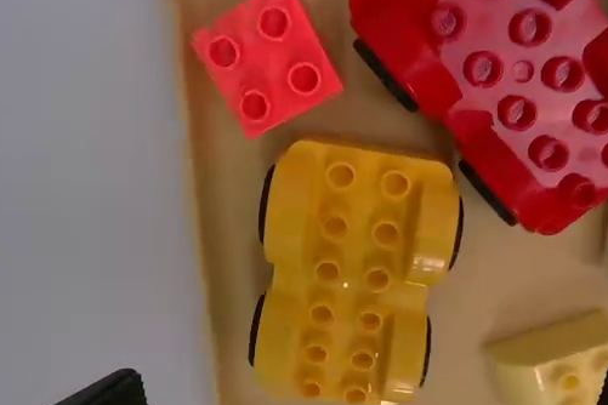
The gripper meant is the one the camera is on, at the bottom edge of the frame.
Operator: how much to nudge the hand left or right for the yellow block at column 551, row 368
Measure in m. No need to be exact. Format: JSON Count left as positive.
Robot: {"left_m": -0.07}
